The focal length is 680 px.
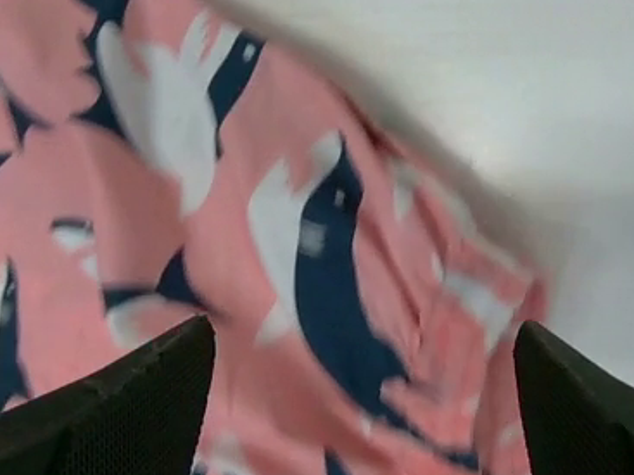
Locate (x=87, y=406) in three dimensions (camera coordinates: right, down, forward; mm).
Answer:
(-32, 23, 97)

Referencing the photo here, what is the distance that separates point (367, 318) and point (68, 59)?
167mm

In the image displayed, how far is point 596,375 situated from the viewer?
0.345 ft

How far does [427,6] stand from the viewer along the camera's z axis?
0.853 feet

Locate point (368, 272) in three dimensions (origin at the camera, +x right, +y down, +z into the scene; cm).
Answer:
(1.9, 1.2, 23.9)

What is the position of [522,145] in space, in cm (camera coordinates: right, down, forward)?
(7.8, -3.5, 25.2)

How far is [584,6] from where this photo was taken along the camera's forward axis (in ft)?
0.776

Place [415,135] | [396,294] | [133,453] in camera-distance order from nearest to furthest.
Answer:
1. [133,453]
2. [396,294]
3. [415,135]

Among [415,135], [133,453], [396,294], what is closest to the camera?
[133,453]

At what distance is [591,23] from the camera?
0.237 m

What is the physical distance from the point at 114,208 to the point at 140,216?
0.044 feet

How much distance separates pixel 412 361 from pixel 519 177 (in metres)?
0.082

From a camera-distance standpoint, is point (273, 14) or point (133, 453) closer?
point (133, 453)

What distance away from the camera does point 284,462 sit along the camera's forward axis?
10.56 inches

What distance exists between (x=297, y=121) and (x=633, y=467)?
0.200 m

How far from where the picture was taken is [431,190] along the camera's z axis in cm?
23.3

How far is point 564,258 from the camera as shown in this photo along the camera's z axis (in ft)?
0.826

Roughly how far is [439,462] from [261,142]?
13.8 centimetres

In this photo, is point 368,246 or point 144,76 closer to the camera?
point 368,246

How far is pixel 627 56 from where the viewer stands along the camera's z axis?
0.233m

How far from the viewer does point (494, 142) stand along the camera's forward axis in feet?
0.841

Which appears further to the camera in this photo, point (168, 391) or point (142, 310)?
point (142, 310)

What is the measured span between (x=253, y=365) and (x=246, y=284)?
0.105ft
